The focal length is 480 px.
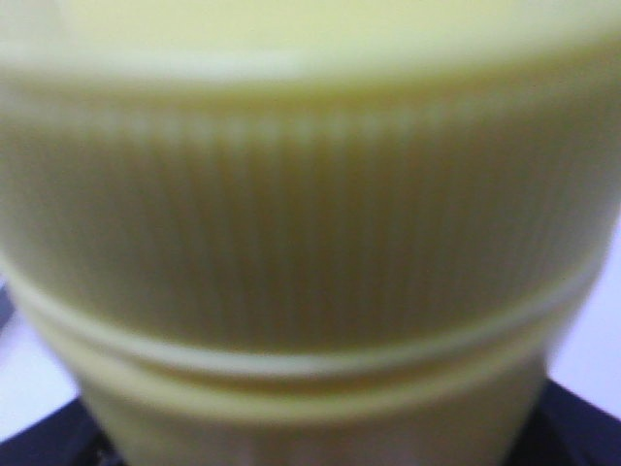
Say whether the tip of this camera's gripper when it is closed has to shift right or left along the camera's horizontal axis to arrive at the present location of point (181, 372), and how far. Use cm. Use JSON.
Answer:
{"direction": "left", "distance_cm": 3.0}

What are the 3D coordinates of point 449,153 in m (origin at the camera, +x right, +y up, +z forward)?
(0.030, 0.014, 0.102)

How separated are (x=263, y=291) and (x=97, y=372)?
3.0 cm

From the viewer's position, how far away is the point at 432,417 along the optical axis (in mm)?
72

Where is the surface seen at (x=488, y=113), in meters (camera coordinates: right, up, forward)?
(0.063, 0.038, 0.168)

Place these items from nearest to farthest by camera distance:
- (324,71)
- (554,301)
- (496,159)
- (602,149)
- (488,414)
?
(488,414)
(324,71)
(496,159)
(602,149)
(554,301)

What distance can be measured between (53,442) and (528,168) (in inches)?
7.23

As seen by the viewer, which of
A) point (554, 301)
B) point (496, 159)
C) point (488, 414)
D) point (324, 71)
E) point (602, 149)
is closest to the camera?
point (488, 414)

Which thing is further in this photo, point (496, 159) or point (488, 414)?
point (496, 159)

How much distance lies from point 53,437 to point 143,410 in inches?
0.95

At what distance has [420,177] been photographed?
86 mm

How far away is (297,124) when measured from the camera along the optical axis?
0.266ft

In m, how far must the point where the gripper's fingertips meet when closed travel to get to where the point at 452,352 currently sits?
0.06

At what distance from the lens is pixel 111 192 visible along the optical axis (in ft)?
0.26

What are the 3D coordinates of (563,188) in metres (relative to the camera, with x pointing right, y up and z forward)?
(0.117, 0.015, 0.220)

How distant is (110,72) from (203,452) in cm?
7.4

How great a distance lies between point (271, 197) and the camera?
0.08 m

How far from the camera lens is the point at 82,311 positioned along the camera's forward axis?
0.275 ft

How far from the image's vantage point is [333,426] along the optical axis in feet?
0.26

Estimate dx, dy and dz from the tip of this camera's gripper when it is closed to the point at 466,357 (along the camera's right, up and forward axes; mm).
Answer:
(48, -11, 37)

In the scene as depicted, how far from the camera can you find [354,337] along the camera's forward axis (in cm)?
8.5

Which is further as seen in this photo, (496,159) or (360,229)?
(496,159)

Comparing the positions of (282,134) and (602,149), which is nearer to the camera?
(282,134)

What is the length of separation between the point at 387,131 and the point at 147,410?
0.07 meters

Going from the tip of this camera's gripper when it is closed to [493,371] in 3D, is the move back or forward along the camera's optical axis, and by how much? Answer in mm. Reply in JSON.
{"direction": "forward", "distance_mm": 30}

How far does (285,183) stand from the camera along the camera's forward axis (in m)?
0.08

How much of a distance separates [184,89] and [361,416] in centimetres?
6.5
